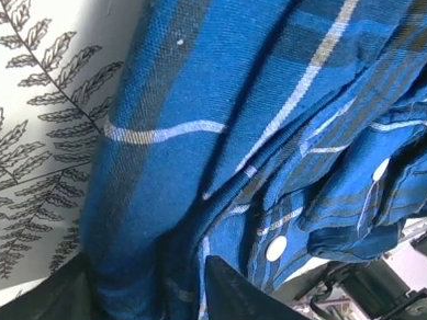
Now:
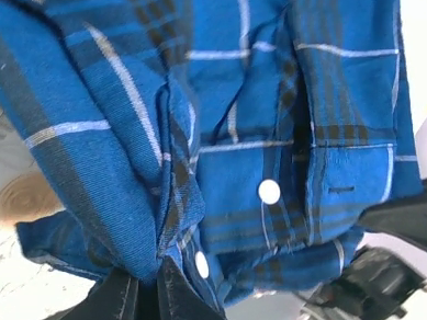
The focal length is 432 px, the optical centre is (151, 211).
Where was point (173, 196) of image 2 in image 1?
moved
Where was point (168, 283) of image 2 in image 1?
on the gripper
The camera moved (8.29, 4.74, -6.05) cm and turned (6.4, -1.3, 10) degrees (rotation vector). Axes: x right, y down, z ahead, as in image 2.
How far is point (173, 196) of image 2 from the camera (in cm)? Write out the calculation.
In image 1: it moved, so can't triangulate
Depth by eye ≈ 13.9 cm
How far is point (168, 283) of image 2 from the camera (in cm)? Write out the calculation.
In image 1: it moves with the camera, so can't triangulate
Depth by eye ≈ 11.1 cm
